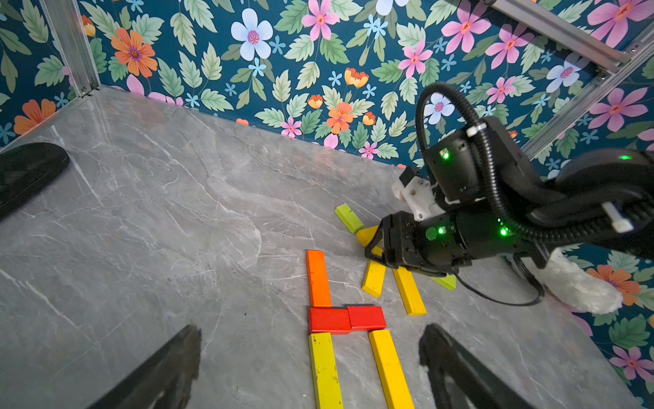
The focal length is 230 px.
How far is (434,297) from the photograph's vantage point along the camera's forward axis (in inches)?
16.87

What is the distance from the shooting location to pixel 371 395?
295 mm

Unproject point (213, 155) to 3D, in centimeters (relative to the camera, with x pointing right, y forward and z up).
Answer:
(-21.5, 47.9, 9.9)

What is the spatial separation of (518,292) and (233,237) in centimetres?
62.6

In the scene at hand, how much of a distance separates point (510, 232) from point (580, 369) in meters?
0.499

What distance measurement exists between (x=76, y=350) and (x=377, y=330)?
1.159 ft

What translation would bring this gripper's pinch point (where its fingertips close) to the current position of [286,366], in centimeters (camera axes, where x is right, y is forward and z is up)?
(-3.7, 19.0, -13.7)

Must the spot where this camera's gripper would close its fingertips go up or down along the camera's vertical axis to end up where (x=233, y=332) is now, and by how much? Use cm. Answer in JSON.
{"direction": "down", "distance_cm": 10.0}

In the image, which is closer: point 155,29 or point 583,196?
point 583,196

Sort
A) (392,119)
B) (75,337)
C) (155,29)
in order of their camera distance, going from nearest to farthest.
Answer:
(75,337), (155,29), (392,119)

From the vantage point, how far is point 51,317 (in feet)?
0.800

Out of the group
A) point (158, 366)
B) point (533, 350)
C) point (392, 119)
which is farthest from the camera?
point (392, 119)

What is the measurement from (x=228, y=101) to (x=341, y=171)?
330mm

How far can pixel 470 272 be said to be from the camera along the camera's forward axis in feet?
1.658

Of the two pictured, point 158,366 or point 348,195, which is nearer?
point 158,366

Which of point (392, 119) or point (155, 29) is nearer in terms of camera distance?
point (155, 29)

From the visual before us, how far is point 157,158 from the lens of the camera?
0.426 metres

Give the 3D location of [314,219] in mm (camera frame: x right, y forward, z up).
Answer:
(-3, 455, -26)

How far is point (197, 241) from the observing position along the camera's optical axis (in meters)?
0.349

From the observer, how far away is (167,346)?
0.078 m

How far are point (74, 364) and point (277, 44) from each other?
22.80 inches

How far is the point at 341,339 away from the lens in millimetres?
326

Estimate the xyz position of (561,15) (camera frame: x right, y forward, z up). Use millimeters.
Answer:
(513, 477, 372)

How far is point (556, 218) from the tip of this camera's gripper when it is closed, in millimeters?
182

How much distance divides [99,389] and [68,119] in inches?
17.51

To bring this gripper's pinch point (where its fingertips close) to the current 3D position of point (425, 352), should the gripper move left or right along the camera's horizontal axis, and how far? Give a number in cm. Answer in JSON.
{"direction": "right", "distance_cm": 4.5}

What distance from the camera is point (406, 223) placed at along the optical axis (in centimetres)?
30.3
